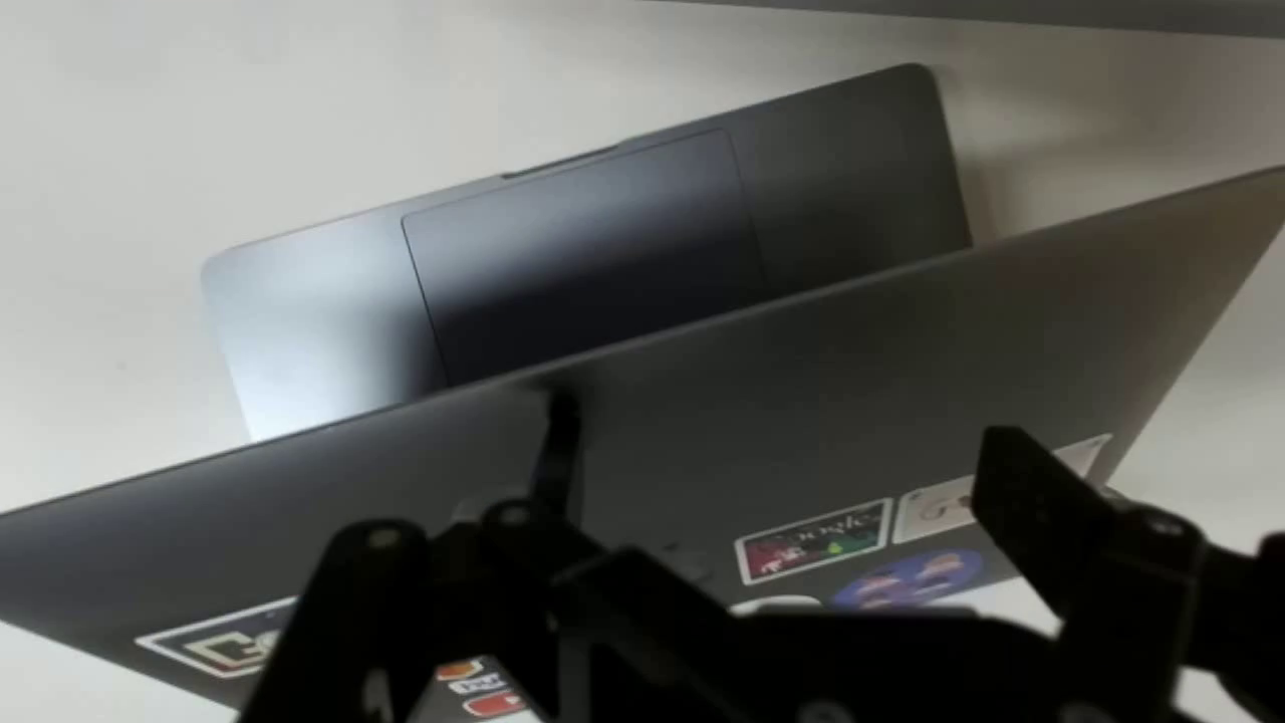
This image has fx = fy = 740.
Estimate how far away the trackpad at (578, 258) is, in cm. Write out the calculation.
Physical size ≈ 13.6 cm
Edges: (425, 300), (747, 212)
Size in pixels = √((747 - 425)² + (300 - 212)²) = 334 px
Distance = focal length · physical size / size in pixels = 740 · 13.6 / 334 = 30.1 cm
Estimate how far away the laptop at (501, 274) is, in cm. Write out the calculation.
Physical size ≈ 31.0 cm
Edges: (223, 351), (951, 151)
Size in pixels = √((951 - 223)² + (351 - 151)²) = 755 px
Distance = focal length · physical size / size in pixels = 740 · 31.0 / 755 = 30.4 cm
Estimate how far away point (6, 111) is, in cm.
29.9
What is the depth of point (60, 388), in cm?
30.8
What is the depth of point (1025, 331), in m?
0.16
